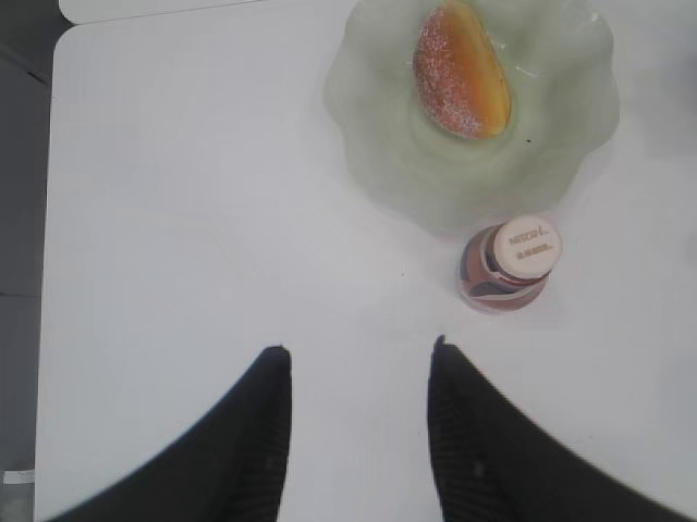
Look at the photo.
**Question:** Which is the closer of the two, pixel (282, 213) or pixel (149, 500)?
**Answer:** It's pixel (149, 500).

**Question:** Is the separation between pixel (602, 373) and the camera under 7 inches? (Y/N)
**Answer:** N

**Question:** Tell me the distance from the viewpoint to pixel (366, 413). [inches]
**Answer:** Depth: 16.8 inches.

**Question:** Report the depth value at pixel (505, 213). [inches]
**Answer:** 16.0 inches.

